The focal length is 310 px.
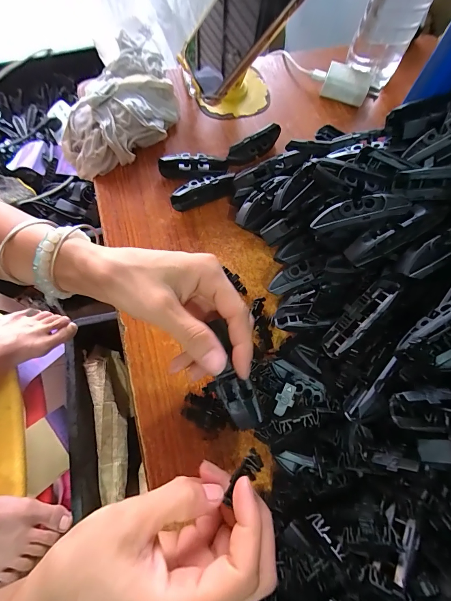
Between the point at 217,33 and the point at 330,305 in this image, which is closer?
the point at 330,305

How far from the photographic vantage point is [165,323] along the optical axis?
18.5 cm

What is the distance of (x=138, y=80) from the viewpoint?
0.331 metres

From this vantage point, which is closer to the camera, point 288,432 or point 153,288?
point 153,288

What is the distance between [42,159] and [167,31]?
1.322 ft

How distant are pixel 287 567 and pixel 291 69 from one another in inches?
20.23

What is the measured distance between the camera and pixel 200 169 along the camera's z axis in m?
0.330

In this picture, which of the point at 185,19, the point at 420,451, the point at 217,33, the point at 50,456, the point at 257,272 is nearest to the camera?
the point at 420,451

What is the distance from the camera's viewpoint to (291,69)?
398 millimetres

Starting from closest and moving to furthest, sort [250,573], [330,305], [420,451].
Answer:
1. [250,573]
2. [420,451]
3. [330,305]

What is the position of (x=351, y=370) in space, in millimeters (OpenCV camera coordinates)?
(94, 53, 231)

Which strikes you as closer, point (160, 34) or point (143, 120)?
point (143, 120)

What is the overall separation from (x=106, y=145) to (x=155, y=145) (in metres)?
0.056

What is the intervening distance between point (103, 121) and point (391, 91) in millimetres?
362

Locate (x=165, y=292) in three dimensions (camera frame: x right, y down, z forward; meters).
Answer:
(-0.037, -0.005, 0.188)

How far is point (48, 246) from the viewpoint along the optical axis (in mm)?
227

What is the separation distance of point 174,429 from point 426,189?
0.889 feet

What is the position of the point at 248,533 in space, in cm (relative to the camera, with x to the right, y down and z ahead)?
(1.1, 11.6, 15.2)

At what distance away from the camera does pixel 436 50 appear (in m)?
0.258

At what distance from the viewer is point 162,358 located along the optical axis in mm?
265

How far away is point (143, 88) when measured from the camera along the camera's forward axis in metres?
0.332

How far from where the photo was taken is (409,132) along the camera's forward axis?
0.854ft

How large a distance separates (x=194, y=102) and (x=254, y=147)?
0.357 feet
